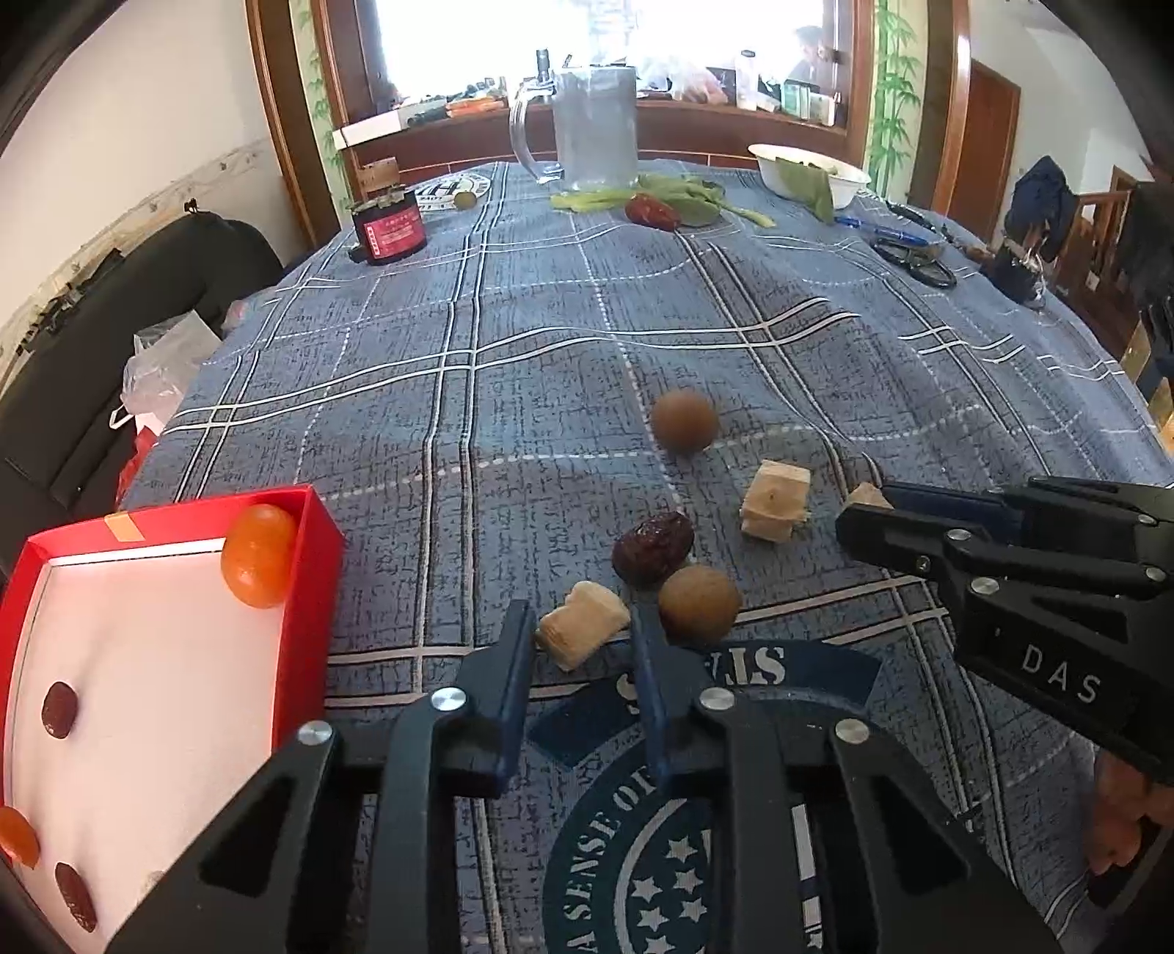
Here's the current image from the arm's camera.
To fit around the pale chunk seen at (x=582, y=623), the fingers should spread 1.5 centimeters.
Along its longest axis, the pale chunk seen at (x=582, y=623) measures 2.3 centimeters.
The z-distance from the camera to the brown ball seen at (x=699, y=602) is 10.9 centimeters.
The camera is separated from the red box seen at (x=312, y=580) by 12.0 centimeters.
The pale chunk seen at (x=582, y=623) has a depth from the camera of 11.2 centimeters.
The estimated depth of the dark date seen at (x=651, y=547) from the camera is 12.6 centimeters.
